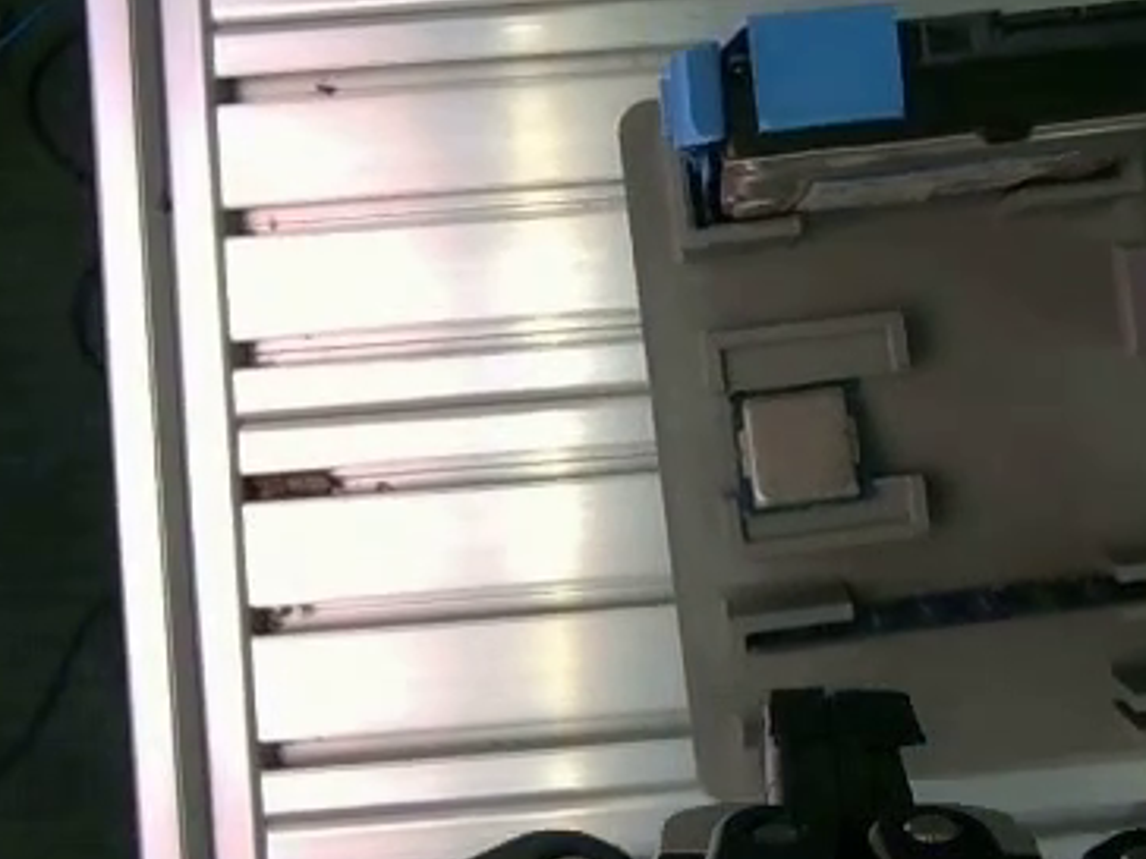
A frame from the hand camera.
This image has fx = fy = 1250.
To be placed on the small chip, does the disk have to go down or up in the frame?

down

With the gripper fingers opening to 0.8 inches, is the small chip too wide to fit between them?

yes

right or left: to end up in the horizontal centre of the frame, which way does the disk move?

left

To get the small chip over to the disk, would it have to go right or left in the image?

right

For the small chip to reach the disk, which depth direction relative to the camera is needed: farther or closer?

closer

